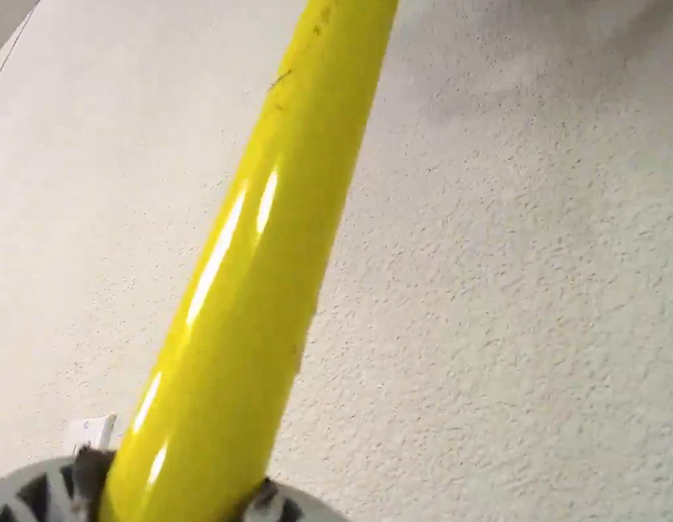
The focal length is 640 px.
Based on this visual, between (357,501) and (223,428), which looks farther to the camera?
(357,501)

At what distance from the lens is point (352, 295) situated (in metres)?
0.402

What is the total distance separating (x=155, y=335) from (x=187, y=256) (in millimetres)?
79

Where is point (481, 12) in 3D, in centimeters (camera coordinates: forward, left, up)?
(46.3, -10.4, 17.2)

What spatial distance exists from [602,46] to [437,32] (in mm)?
139

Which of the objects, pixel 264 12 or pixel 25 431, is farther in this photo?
pixel 264 12

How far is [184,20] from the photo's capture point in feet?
2.983

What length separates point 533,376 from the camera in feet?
0.998

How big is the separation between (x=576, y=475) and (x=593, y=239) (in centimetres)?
11.1

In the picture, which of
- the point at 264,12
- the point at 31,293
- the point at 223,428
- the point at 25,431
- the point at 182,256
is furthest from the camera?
the point at 31,293

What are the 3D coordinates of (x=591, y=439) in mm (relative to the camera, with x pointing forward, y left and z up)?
(273, -105, -71)

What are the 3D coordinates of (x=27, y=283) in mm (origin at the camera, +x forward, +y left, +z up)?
(825, 423, -29)

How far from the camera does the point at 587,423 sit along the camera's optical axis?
27.8 centimetres

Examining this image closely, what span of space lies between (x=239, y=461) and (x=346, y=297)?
307mm

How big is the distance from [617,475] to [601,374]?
0.143 ft

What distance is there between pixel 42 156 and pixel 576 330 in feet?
3.456

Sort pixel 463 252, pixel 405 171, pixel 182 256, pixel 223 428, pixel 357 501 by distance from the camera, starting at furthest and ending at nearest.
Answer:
1. pixel 182 256
2. pixel 405 171
3. pixel 463 252
4. pixel 357 501
5. pixel 223 428

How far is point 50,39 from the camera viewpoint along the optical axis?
1.745 m

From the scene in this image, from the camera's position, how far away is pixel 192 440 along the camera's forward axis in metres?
0.098

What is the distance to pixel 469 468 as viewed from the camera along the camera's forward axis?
29.9 centimetres

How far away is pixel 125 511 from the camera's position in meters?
0.090

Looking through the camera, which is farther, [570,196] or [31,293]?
[31,293]

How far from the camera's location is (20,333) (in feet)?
2.451
